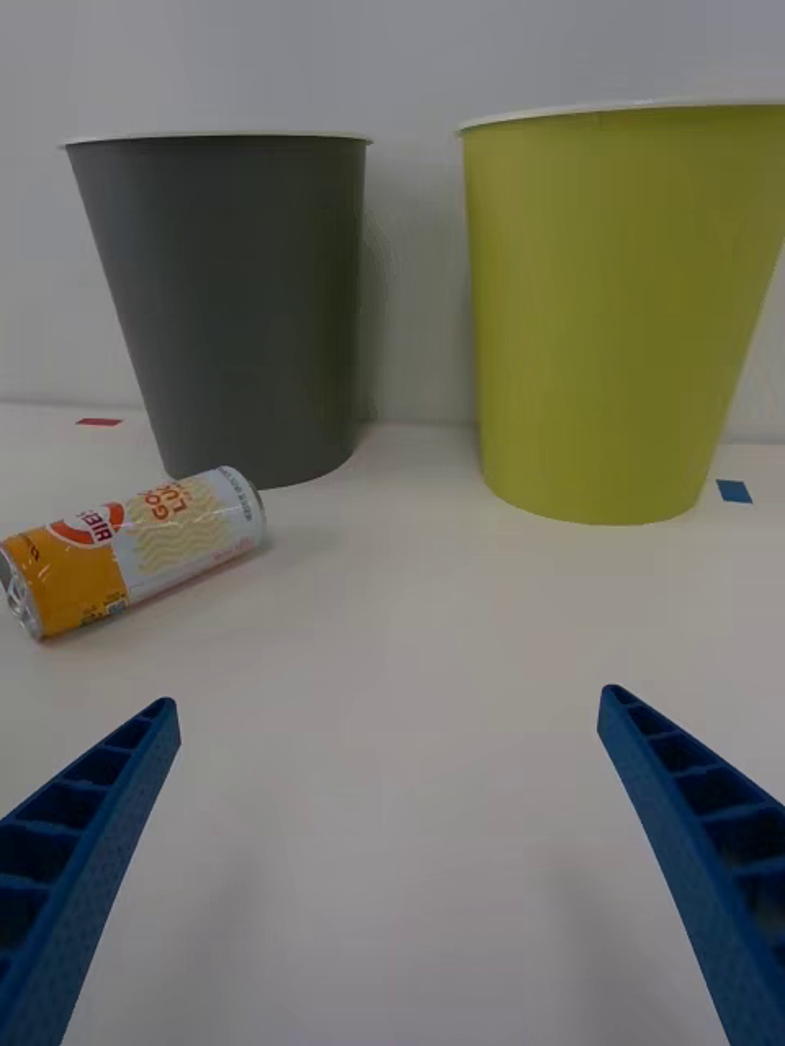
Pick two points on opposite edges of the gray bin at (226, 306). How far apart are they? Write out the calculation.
Physical size ~ 16.7 cm
Edge pixels: (116, 312), (358, 312)
Apparent size = 358 - 116 = 242 px
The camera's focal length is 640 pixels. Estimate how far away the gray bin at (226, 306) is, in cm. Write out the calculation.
Depth = focal length * physical size / apparent size = 640 * 16.7 / 242 = 44.2 cm
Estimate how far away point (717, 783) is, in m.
0.121
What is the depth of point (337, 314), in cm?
45.1
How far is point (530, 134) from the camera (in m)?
0.318
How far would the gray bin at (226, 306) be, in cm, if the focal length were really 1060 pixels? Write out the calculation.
Depth = focal length * physical size / apparent size = 1060 * 16.7 / 242 = 73.1 cm
